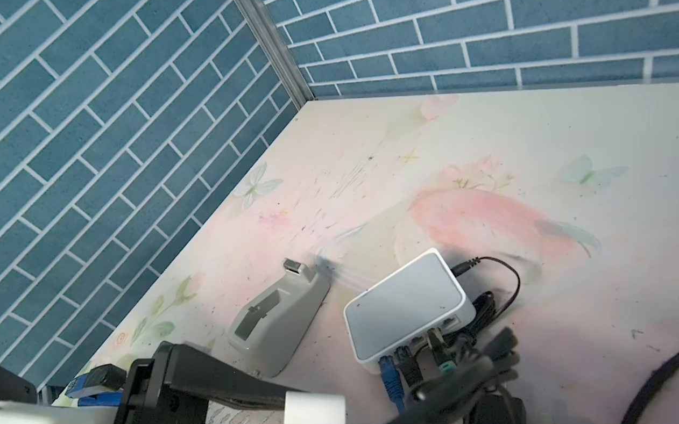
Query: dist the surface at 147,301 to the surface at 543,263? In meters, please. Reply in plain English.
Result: The distance of the surface at 147,301 from the surface at 543,263 is about 0.572 m.
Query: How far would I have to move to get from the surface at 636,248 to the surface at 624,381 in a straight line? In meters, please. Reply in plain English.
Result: The distance separating the surface at 636,248 and the surface at 624,381 is roughly 0.102 m.
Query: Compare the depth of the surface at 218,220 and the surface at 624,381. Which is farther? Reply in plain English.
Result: Checking the surface at 218,220 against the surface at 624,381, the farther from the camera turns out to be the surface at 218,220.
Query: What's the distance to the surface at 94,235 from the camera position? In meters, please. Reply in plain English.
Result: In this image, the depth of the surface at 94,235 is roughly 0.589 m.
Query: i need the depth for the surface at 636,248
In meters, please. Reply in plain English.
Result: Seen from the camera, the surface at 636,248 lies at a depth of 0.305 m.
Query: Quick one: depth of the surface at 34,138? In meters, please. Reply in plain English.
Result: The picture puts the surface at 34,138 at a depth of 0.516 m.
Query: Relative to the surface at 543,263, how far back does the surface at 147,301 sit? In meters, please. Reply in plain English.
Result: The extra depth of the surface at 147,301 over the surface at 543,263 is 0.253 m.
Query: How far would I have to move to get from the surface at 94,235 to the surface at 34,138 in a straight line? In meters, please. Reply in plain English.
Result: The Euclidean distance from the surface at 94,235 to the surface at 34,138 measures 0.165 m.
